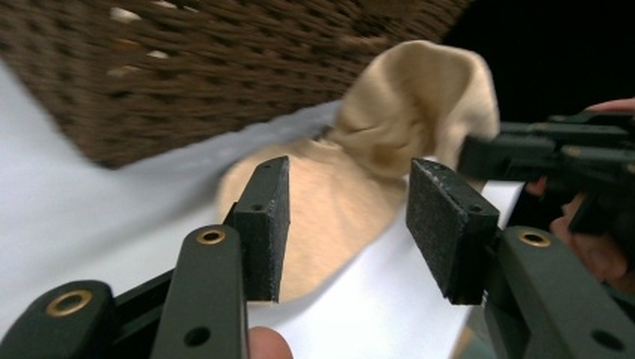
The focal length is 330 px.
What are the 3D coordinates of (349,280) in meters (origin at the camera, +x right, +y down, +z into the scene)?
(0.017, 0.052, 0.168)

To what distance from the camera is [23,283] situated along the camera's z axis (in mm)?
110

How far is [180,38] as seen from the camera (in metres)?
0.13

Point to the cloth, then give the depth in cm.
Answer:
(337, 217), 18.9 cm

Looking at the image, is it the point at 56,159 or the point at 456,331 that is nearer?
the point at 56,159

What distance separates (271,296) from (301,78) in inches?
7.06

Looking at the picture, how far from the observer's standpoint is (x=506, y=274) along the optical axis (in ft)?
0.21

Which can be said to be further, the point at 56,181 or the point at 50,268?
the point at 56,181

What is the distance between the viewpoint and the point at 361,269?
17.6 centimetres

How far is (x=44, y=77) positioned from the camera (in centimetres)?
14.3

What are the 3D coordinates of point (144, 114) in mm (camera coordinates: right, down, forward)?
(-78, -29, 146)

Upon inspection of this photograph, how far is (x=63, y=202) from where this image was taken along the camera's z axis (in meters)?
0.13

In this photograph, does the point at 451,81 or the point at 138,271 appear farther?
the point at 451,81

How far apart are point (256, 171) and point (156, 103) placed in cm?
8.0

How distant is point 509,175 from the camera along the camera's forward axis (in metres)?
0.16

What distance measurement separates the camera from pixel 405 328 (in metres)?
0.16

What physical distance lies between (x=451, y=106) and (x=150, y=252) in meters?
0.17

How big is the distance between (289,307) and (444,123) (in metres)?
0.13
